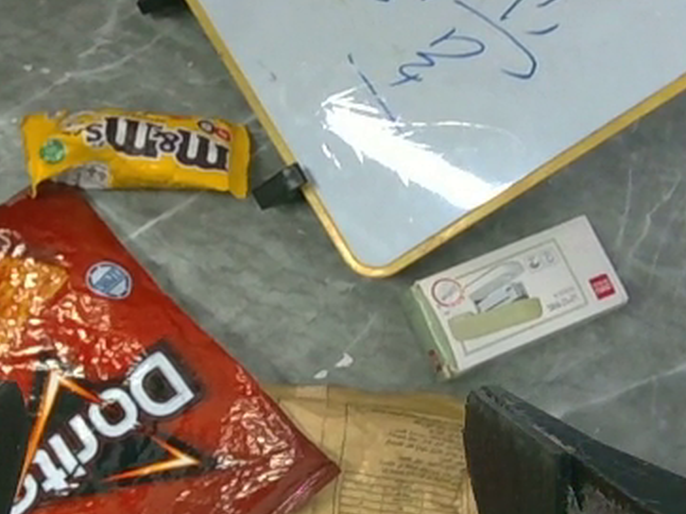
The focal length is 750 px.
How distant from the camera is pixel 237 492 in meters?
0.345

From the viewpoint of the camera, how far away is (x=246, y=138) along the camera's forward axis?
44.1 cm

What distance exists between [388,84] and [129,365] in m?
0.200

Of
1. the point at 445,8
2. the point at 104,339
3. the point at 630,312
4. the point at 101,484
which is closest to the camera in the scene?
the point at 101,484

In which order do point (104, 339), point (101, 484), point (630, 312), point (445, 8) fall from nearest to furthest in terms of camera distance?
point (101, 484) → point (104, 339) → point (445, 8) → point (630, 312)

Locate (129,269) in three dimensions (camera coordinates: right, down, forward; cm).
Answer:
(-11.4, 0.7, 39.0)

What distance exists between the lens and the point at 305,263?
43.3 centimetres

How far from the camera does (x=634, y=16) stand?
0.373m

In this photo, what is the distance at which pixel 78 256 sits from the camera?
381 millimetres

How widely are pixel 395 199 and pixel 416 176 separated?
1.6cm

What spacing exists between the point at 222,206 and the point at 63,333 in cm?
12.3

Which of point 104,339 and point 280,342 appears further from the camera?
point 280,342

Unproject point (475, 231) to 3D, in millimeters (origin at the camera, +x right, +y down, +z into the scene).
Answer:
(78, -15, 458)

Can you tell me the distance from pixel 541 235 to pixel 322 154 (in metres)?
0.130

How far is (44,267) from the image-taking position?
1.215ft

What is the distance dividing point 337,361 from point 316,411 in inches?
1.87

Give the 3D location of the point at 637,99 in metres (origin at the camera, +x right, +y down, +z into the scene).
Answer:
(0.139, -0.074, 0.372)

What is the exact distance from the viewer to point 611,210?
1.575 ft

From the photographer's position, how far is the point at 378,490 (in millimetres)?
371

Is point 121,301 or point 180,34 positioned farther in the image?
point 180,34

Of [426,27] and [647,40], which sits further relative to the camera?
[426,27]

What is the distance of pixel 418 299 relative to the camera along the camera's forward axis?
0.405 metres

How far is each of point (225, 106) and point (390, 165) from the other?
4.57 inches
